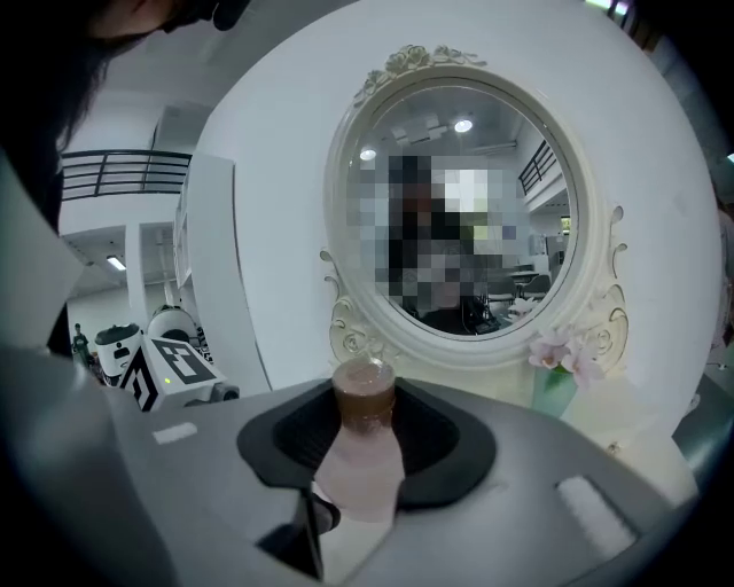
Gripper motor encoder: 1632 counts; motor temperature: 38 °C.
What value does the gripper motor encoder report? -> The gripper motor encoder reports 1632 counts.
Determine whether the small container at x=365, y=397 is positioned farther from the camera than the surface at x=306, y=165. (yes/no) -> No.
Please verify whether the lens is less than 20 centimetres from the surface at x=419, y=208. (yes/no) -> No.
Report the depth value at the surface at x=232, y=274. -> 75.1 centimetres.
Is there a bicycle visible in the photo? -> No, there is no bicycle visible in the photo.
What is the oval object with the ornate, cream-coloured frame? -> A mirror
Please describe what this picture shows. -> A wide-angle view from a gripper shows a brown-topped object between its black fingers, in front of an ornate oval mirror, with pink flowers to the right and a black-railed balcony in the background.
